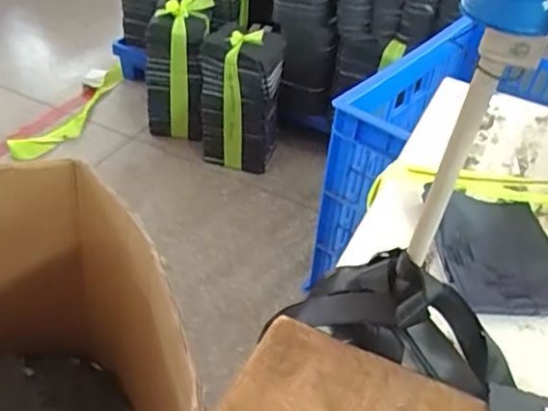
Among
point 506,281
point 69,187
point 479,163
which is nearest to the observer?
point 506,281

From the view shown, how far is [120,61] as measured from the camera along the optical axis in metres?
2.599

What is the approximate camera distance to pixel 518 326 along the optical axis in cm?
55.7

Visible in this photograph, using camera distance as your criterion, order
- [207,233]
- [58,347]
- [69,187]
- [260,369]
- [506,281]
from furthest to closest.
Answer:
[207,233] → [58,347] → [69,187] → [506,281] → [260,369]

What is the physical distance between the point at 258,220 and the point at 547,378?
1.391m

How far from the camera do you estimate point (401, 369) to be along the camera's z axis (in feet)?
1.654

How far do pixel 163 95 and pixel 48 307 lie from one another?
1.151 metres

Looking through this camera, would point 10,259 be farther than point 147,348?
No

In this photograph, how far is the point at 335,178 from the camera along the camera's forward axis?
121.5cm

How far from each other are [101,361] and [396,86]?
0.795 m

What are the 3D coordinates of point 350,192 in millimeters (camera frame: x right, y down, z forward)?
(153, -26, 1239)

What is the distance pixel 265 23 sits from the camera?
223.6 cm

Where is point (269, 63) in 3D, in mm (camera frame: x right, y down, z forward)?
(-12, -403, 1751)

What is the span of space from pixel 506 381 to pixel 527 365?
4.4cm

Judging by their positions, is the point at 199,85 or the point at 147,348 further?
the point at 199,85

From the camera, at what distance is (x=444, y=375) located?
50.0 centimetres

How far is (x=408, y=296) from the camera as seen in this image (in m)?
0.490

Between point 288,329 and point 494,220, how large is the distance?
0.921ft

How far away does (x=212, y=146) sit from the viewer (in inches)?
82.60

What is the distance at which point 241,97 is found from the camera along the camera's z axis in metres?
1.889

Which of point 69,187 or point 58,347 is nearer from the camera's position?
point 69,187

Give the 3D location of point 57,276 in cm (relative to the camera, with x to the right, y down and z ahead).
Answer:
(-39.2, 12.8, 111.8)

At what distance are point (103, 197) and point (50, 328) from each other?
0.322m
